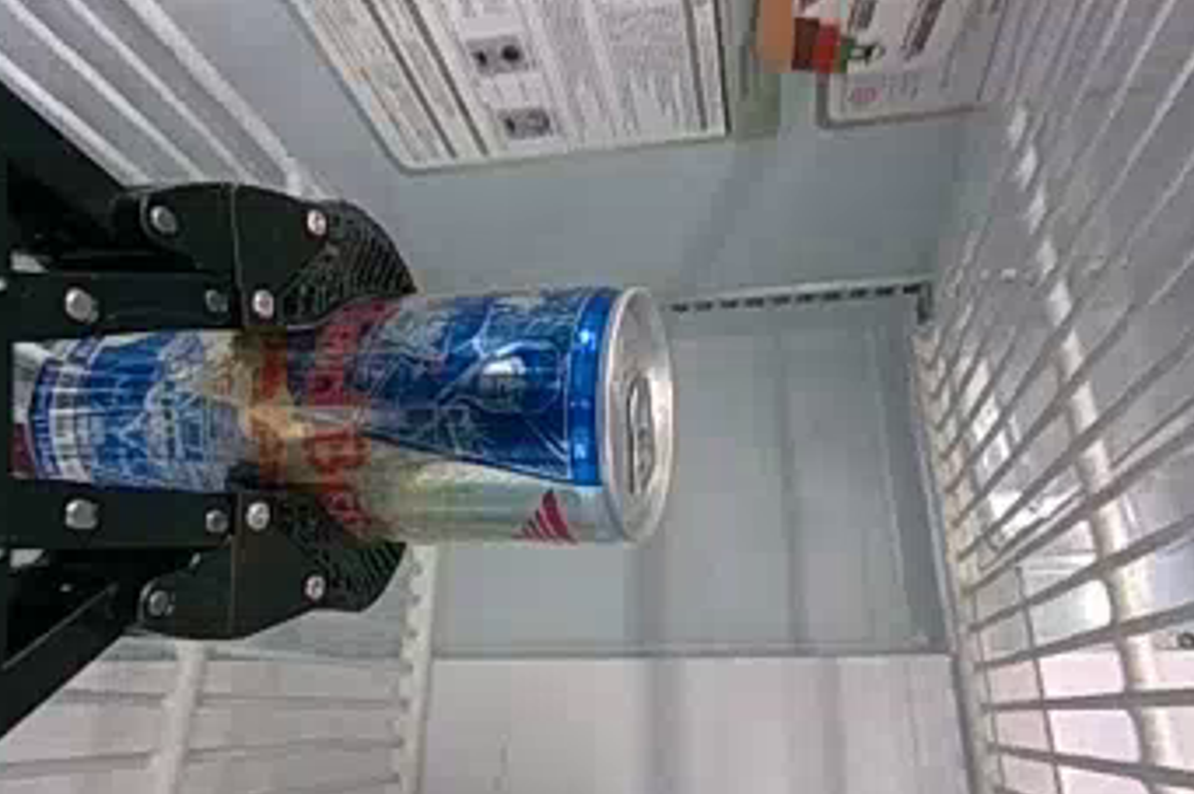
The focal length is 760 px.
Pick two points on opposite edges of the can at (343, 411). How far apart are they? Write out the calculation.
Actual size: about 4.4 cm
Edge pixels: (343, 309), (343, 522)
Size in pixels = 522 - 309 = 213 px
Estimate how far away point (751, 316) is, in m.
0.440
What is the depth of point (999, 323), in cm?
29.1
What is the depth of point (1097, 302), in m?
0.218
